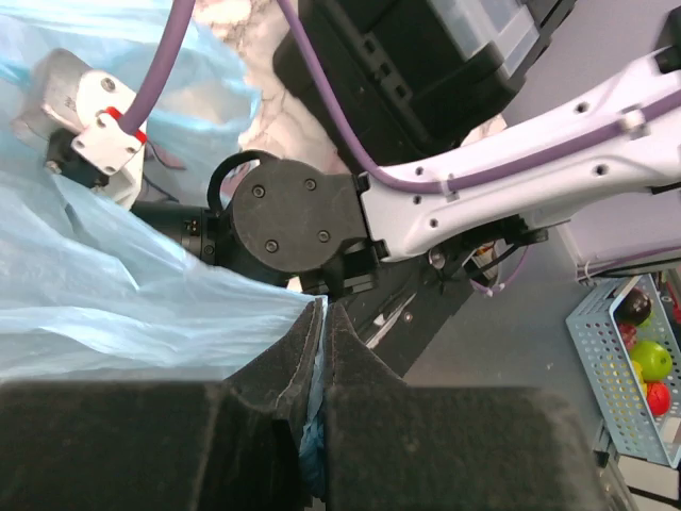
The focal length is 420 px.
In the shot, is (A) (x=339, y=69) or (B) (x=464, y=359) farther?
(B) (x=464, y=359)

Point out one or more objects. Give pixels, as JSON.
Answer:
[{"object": "blue wire basket", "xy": [628, 362]}]

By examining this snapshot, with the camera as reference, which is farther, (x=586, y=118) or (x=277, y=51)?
(x=277, y=51)

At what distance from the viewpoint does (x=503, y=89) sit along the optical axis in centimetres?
34.5

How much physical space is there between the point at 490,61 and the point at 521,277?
43.2 cm

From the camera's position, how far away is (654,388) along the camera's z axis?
2.518ft

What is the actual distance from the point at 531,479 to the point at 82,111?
20.0cm

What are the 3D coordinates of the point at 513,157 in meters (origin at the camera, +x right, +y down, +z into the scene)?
(0.093, -0.056, 0.226)

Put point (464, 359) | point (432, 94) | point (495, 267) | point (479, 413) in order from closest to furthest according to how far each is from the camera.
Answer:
1. point (479, 413)
2. point (432, 94)
3. point (464, 359)
4. point (495, 267)

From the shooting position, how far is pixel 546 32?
1.385ft

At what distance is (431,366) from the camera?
51.5cm

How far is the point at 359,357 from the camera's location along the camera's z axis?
9.4 centimetres

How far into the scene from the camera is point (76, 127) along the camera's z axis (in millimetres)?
166

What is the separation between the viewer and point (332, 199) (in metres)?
0.21

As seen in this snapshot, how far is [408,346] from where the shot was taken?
49.6cm

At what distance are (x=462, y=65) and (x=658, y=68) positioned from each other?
6.77 inches

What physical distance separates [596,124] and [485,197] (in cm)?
6.4

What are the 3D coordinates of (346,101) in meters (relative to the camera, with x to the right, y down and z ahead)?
(0.003, -0.161, 0.421)
